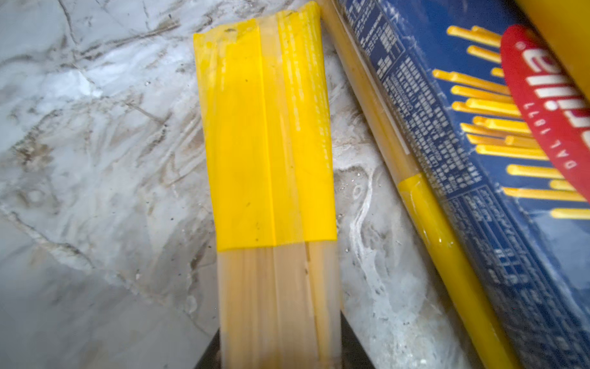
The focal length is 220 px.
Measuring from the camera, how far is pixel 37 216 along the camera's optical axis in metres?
0.131

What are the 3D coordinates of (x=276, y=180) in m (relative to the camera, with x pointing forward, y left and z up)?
(0.099, 0.009, 0.001)

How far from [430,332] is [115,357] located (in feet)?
0.557

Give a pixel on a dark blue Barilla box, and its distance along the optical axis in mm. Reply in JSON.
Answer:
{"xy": [468, 166], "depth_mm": 83}

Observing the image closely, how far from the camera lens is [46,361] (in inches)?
4.27

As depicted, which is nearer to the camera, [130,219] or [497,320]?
[497,320]

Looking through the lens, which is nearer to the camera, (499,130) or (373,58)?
(499,130)

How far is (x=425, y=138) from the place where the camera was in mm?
96

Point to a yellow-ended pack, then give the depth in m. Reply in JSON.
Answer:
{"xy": [265, 142], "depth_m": 0.106}

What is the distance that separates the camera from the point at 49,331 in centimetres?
11.2

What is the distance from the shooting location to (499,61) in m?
0.086

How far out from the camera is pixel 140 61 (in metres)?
0.165

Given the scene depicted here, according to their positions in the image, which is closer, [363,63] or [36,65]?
[363,63]

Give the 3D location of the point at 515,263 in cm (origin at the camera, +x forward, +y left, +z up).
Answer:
(7.7, -7.7, -2.6)

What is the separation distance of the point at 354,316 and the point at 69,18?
297 millimetres

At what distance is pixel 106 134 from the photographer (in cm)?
14.7

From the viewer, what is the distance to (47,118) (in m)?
0.151

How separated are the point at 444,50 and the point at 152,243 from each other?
0.565 ft

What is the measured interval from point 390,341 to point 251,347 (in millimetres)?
82
